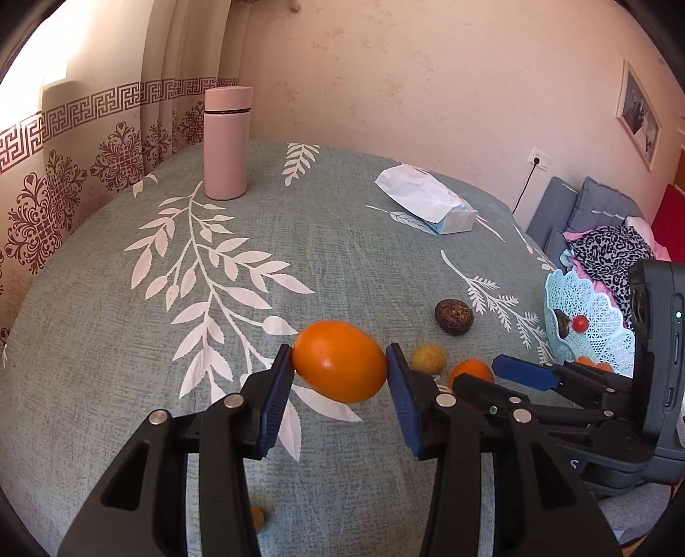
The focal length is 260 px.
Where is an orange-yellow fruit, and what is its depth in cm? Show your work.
Pixel: (343, 364)
Endpoints: (300, 334), (379, 388)
Size in the image = √((379 − 300)² + (388 − 334)²) = 96 px
Actual size ≈ 4.2 cm
Depth = focal length × actual size / size in the image = 260 × 4.2 / 96 = 11.4 cm
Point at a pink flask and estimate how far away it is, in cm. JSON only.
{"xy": [227, 105], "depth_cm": 24.8}
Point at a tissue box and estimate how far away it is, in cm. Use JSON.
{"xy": [460, 219], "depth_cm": 37.2}
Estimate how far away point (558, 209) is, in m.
1.12
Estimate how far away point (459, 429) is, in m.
0.06
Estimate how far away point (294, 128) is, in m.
0.93
